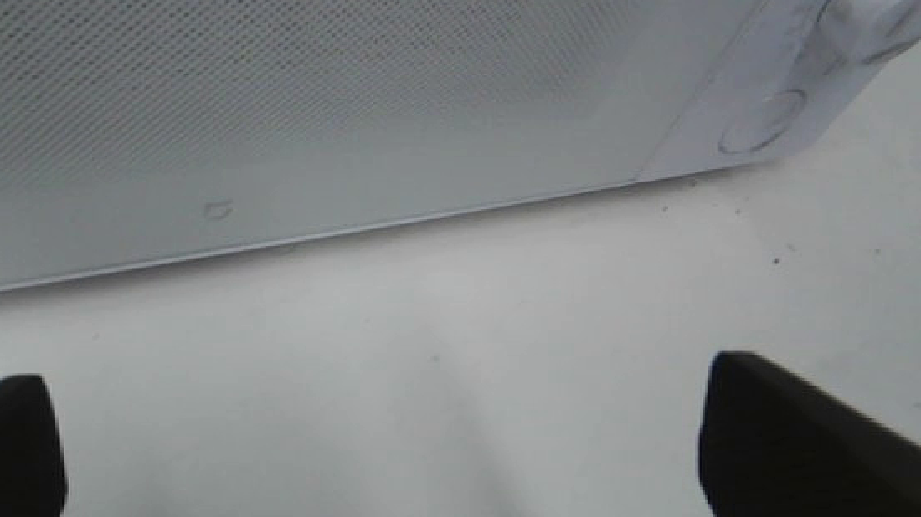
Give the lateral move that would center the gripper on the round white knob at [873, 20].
0.158 metres to the right, roughly.

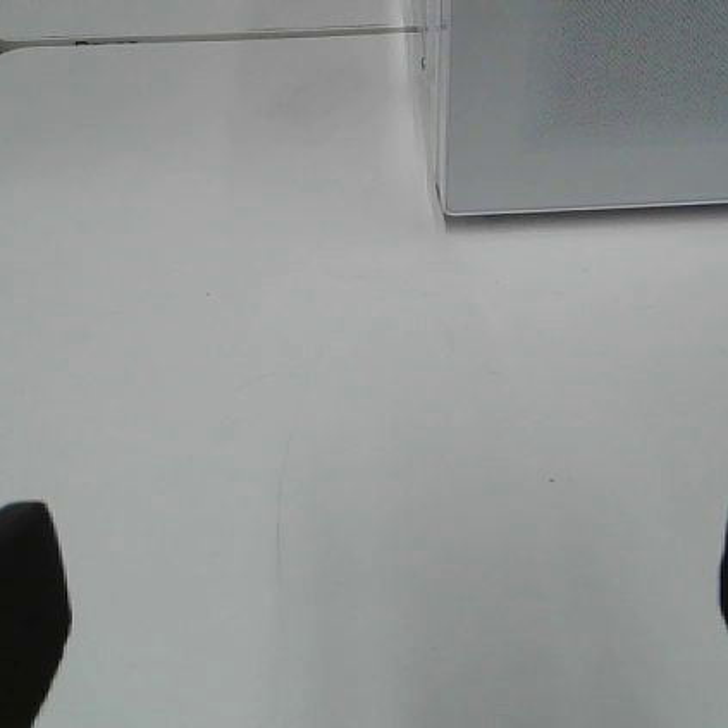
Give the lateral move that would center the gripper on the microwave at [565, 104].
0.099 metres to the right, roughly.

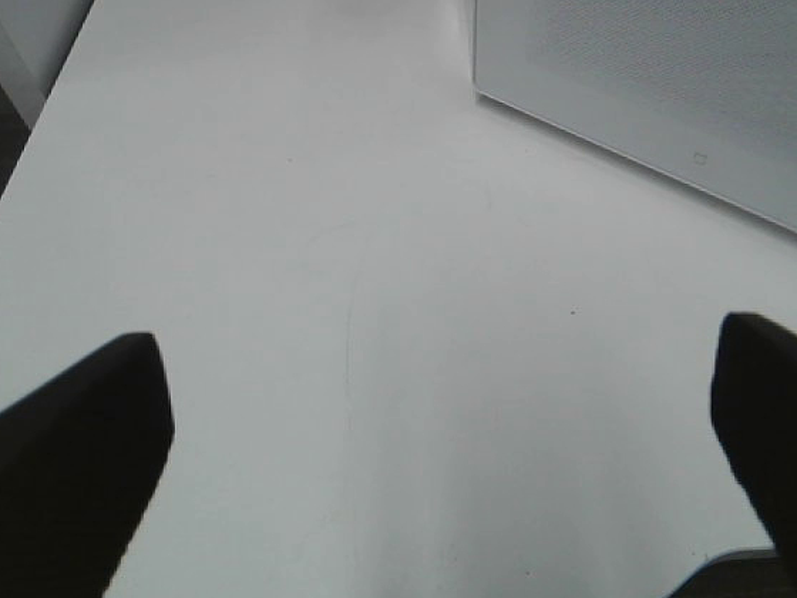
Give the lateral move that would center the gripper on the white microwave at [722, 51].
0.154 metres to the right, roughly.

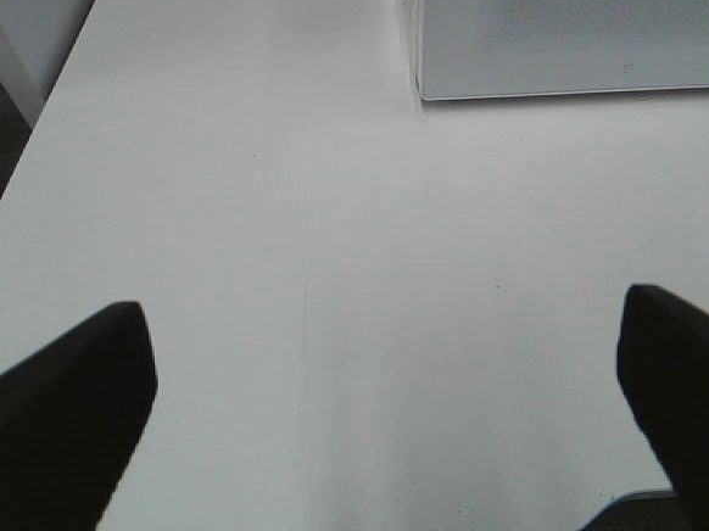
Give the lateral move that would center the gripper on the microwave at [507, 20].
0.098 metres to the right, roughly.

